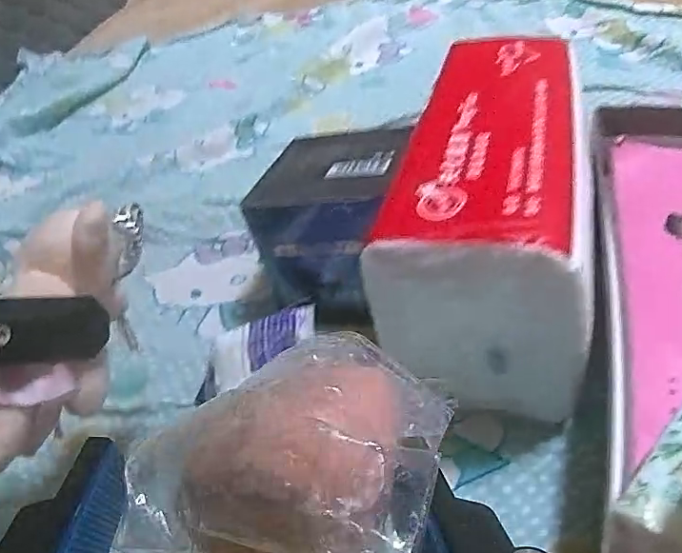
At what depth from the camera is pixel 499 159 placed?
204 mm

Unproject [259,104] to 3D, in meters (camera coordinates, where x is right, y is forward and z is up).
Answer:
(-0.067, 0.487, 0.148)

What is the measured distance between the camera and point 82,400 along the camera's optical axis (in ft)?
0.525

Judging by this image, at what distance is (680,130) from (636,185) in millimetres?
52

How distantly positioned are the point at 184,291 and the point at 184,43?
44.6 cm

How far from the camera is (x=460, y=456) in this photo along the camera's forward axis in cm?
22.1

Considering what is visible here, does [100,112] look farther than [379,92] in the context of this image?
Yes

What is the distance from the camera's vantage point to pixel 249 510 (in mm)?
97

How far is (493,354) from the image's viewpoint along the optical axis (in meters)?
0.202

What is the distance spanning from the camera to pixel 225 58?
1.927 feet

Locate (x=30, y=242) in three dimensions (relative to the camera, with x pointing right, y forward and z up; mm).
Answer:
(-100, 171, 12)

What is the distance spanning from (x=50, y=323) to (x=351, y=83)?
1.262ft

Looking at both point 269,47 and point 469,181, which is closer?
point 469,181

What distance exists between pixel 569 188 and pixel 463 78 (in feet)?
0.331

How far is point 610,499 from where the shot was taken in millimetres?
155

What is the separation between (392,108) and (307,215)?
20.6 cm

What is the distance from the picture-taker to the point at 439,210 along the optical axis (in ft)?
0.626

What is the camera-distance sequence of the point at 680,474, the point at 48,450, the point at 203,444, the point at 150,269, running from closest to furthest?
the point at 203,444 < the point at 680,474 < the point at 48,450 < the point at 150,269

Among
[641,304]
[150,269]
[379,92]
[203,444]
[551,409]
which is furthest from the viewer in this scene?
[379,92]

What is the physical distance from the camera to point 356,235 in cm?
25.6

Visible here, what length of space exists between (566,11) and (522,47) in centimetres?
27.0

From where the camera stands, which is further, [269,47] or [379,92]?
[269,47]

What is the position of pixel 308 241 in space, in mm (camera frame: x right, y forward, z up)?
(-15, 268, 16)
